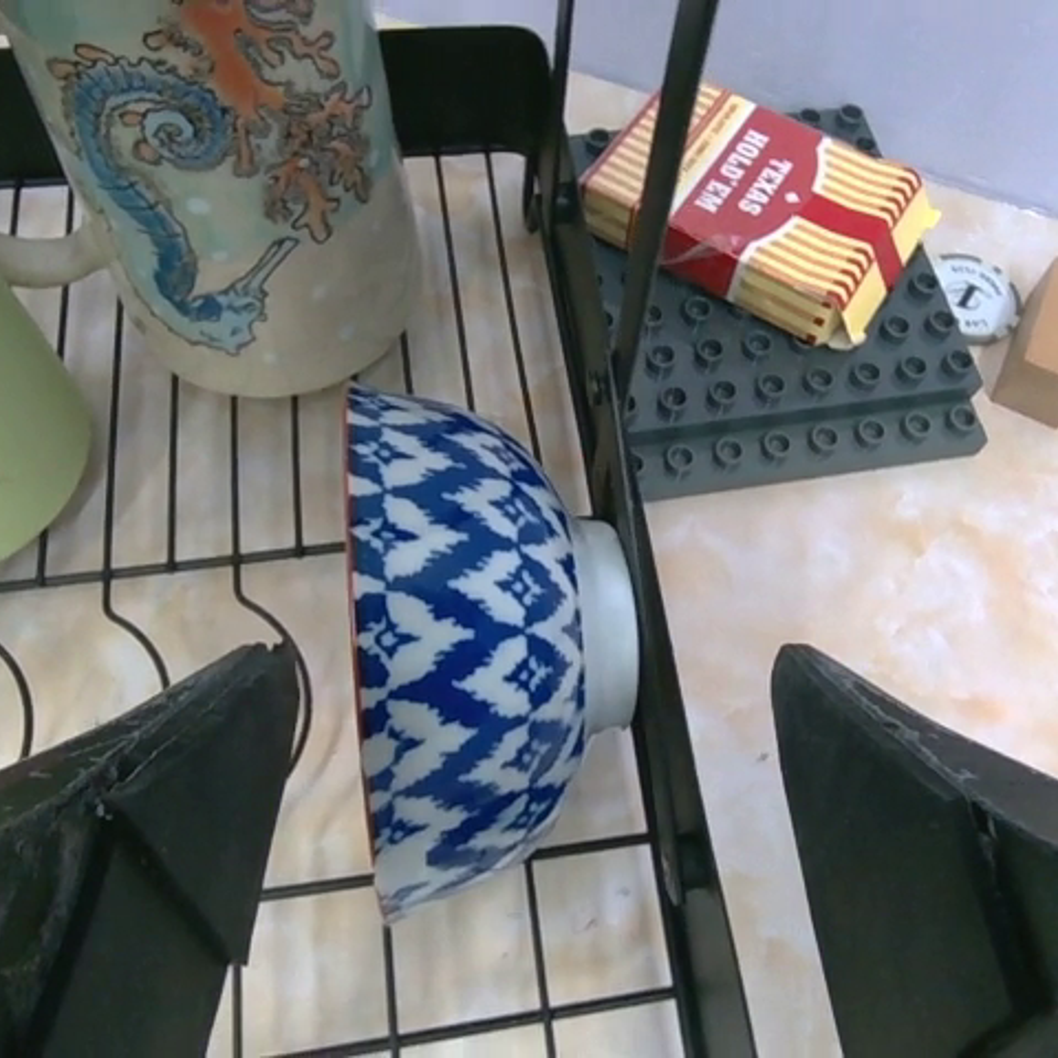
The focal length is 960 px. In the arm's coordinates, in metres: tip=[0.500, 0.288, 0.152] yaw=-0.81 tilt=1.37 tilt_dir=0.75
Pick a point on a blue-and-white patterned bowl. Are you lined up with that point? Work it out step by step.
Blue-and-white patterned bowl: pixel (468, 640)
Spot straight below the gripper: (523, 711)
Error right in the picture: about -0.009 m
Error up in the picture: about 0.009 m
Picture right, in the arm's axes = (cos(yaw), sin(yaw)) = (cos(-0.81), sin(-0.81)) = (0.689, -0.724)
Picture up, in the arm's axes = (-sin(yaw), cos(yaw)) = (0.724, 0.689)
Move = error right * picture right + error up * picture up = -0.009 * (0.689, -0.724) + 0.009 * (0.724, 0.689) = (0.000, 0.013) m
New position = tip + move = (0.500, 0.288) + (0.000, 0.013) = (0.500, 0.301) m
Distance to move = sqrt(0.000^2 + 0.013^2) = 0.013 m
Lined up (within 0.02 m)? 0.013 < 0.02, so yes
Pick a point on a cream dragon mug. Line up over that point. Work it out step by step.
Cream dragon mug: pixel (236, 177)
Spot straight below the gripper: (523, 711)
Error right in the picture: about -0.067 m
Error up in the picture: about 0.120 m
Picture right, in the arm's axes = (cos(yaw), sin(yaw)) = (cos(-0.81), sin(-0.81)) = (0.689, -0.724)
Picture up, in the arm's axes = (-sin(yaw), cos(yaw)) = (0.724, 0.689)
Move = error right * picture right + error up * picture up = -0.067 * (0.689, -0.724) + 0.120 * (0.724, 0.689) = (0.041, 0.131) m
New position = tip + move = (0.500, 0.288) + (0.041, 0.131) = (0.541, 0.419) m
Distance to move = sqrt(0.041^2 + 0.131^2) = 0.137 m
Lined up before the move (within 0.02 m)? 0.137 >= 0.02, so no
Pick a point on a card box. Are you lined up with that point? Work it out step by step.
Card box: pixel (763, 212)
Spot straight below the gripper: (523, 711)
Error right in the picture: about 0.075 m
Error up in the picture: about 0.180 m
Picture right, in the arm's axes = (cos(yaw), sin(yaw)) = (cos(-0.81), sin(-0.81)) = (0.689, -0.724)
Picture up, in the arm's axes = (-sin(yaw), cos(yaw)) = (0.724, 0.689)
Move = error right * picture right + error up * picture up = 0.075 * (0.689, -0.724) + 0.180 * (0.724, 0.689) = (0.182, 0.070) m
New position = tip + move = (0.500, 0.288) + (0.182, 0.070) = (0.682, 0.358) m
Distance to move = sqrt(0.182^2 + 0.070^2) = 0.195 m
Lined up (within 0.02 m)? 0.195 >= 0.02, so no
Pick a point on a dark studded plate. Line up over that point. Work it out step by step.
Dark studded plate: pixel (785, 386)
Spot straight below the gripper: (523, 711)
Error right in the picture: about 0.082 m
Error up in the picture: about 0.131 m
Picture right, in the arm's axes = (cos(yaw), sin(yaw)) = (cos(-0.81), sin(-0.81)) = (0.689, -0.724)
Picture up, in the arm's axes = (-sin(yaw), cos(yaw)) = (0.724, 0.689)
Move = error right * picture right + error up * picture up = 0.082 * (0.689, -0.724) + 0.131 * (0.724, 0.689) = (0.151, 0.031) m
New position = tip + move = (0.500, 0.288) + (0.151, 0.031) = (0.651, 0.319) m
Distance to move = sqrt(0.151^2 + 0.031^2) = 0.154 m
Lined up before the move (within 0.02 m)? 0.154 >= 0.02, so no
